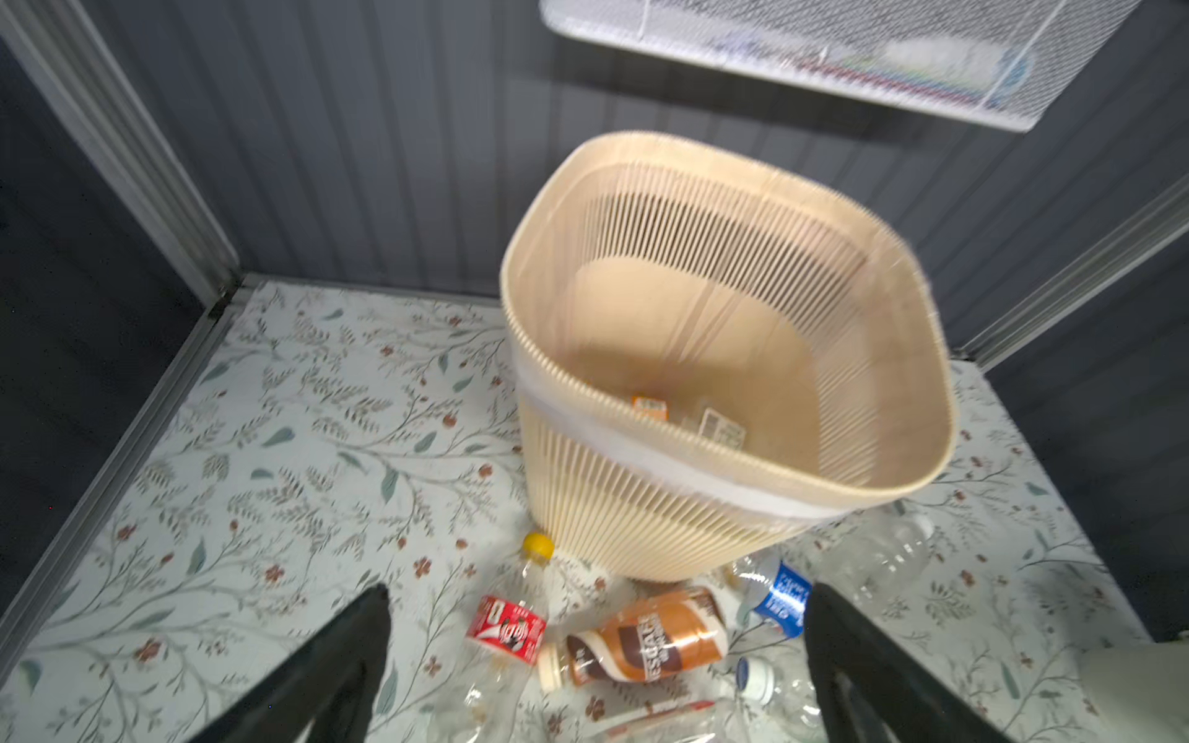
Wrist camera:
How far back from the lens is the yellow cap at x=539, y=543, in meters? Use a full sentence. From the viewpoint of this photo, the yellow cap at x=539, y=543 is 0.387 meters away.
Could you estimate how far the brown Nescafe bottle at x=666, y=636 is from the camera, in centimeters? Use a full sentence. Along the camera's viewing axis, the brown Nescafe bottle at x=666, y=636 is 35.1 centimeters out.
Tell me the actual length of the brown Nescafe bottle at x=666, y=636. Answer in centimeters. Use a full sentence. The longest side of the brown Nescafe bottle at x=666, y=636 is approximately 16.0 centimeters.
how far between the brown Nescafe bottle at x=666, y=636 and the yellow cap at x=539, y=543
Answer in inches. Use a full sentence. The distance of the brown Nescafe bottle at x=666, y=636 from the yellow cap at x=539, y=543 is about 5.2 inches.
